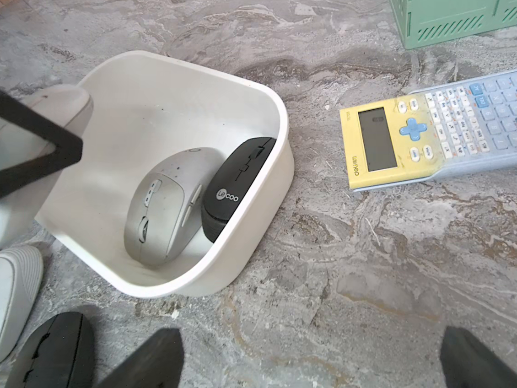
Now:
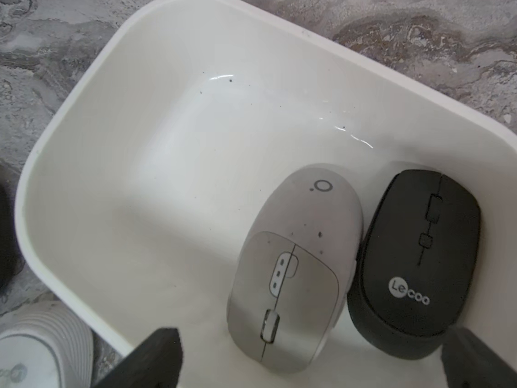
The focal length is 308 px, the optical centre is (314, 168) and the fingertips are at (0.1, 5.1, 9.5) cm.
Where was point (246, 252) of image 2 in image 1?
[138, 189]
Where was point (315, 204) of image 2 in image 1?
[183, 156]
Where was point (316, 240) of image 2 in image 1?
[174, 171]
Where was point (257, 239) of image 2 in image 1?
[145, 180]
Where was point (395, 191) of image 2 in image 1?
[239, 149]
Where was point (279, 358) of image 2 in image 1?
[149, 252]
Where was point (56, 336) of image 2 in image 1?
[19, 259]
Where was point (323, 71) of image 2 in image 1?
[201, 86]
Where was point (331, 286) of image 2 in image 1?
[179, 194]
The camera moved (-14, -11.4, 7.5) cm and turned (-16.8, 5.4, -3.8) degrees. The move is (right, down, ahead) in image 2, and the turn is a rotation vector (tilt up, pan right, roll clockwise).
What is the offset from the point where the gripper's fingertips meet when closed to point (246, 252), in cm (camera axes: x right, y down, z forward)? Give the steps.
Same point in image 1: (138, 189)
Lens distortion: small
Without the rotation = (138, 189) rotated by (16.8, -5.4, 3.8) degrees = (93, 82)
Parallax in y = 82 - 252 = -170 px
Pixels from centre = 82 - 168 = -86 px
Depth = (focal length × move down - pixels from centre × move ahead) / parallax = (308 × (-11.4) - (-86) × 7.5) / (-170) = (-3511.2 - (-645)) / (-170) = -2866.2 / (-170) = 16.9 cm
Right of the camera ≈ -3.7 cm
Down from the camera ≈ 4.3 cm
Offset = (right, down, depth) - fingertips = (-3.7, 4.3, 16.9) - (0.1, 5.1, 9.5) = (-3.8, -0.8, 7.4) cm
Between the fingers? no
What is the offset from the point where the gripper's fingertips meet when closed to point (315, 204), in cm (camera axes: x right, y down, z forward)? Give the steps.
Same point in image 1: (183, 156)
Lens distortion: small
Without the rotation = (183, 156) rotated by (16.8, -5.4, 3.8) degrees = (142, 48)
Parallax in x = 142 - 315 = -173 px
Pixels from centre = 142 - 314 = -172 px
Depth = (focal length × move right - pixels from centre × move ahead) / parallax = (308 × (-14) - (-172) × 7.5) / (-173) = (-4312 - (-1290)) / (-173) = -3022 / (-173) = 17.5 cm
Right of the camera ≈ 0.1 cm
Down from the camera ≈ 1.9 cm
Offset = (right, down, depth) - fingertips = (0.1, 1.9, 17.5) - (0.1, 5.1, 9.5) = (0.0, -3.2, 8.0) cm
Between the fingers? no
